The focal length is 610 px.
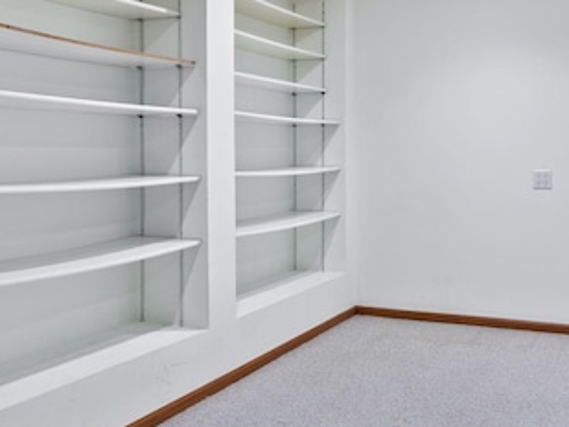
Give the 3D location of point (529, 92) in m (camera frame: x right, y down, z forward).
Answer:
(1.66, -0.82, 3.87)

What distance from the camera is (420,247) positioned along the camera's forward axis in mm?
4383

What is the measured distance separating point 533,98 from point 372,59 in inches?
49.0

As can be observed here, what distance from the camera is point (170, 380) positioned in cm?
304

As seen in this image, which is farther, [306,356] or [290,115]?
[290,115]

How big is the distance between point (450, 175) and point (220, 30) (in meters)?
1.94

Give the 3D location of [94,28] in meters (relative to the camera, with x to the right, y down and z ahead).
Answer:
(-0.90, -0.91, 3.14)

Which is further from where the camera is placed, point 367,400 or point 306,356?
point 306,356

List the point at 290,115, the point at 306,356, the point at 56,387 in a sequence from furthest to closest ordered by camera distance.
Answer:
the point at 290,115
the point at 306,356
the point at 56,387

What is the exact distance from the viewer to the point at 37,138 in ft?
9.50

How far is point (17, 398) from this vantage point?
2.46m

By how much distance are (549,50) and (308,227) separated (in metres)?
2.18

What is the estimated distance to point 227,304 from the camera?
133 inches

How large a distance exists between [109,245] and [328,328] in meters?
1.74

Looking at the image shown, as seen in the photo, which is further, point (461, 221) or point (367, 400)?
point (461, 221)

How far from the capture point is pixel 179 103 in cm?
324

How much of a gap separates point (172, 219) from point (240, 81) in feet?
3.13

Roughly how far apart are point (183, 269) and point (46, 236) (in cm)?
64

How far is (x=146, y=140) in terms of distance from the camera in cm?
334

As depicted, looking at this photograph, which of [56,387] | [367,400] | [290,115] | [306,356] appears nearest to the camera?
[56,387]

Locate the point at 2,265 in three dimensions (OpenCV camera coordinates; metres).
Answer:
(-1.09, 0.20, 2.71)

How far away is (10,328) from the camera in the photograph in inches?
112

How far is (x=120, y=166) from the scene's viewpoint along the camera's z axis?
3.28 meters
